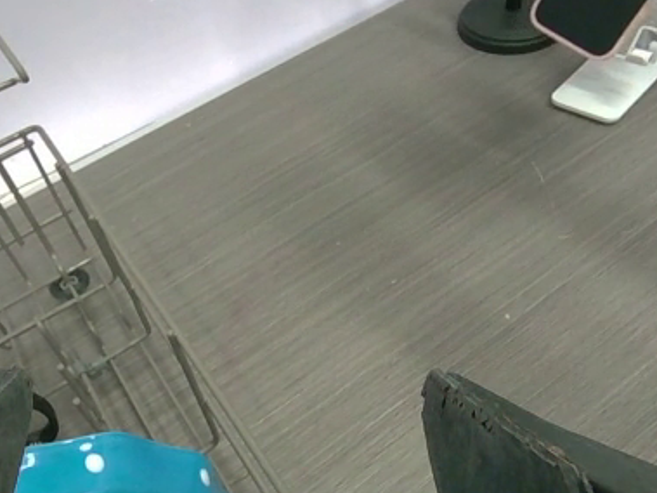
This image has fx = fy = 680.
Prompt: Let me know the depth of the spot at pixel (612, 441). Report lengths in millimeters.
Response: 455mm.

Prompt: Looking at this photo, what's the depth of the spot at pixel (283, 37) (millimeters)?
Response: 830mm.

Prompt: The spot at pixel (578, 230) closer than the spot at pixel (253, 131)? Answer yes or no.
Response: Yes.

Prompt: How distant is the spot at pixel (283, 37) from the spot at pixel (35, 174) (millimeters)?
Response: 333mm.

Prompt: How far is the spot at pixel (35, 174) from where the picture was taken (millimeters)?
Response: 701mm.

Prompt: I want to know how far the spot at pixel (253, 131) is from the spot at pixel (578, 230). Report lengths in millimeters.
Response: 324mm.

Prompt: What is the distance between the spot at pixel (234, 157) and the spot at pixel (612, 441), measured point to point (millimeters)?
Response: 419mm.

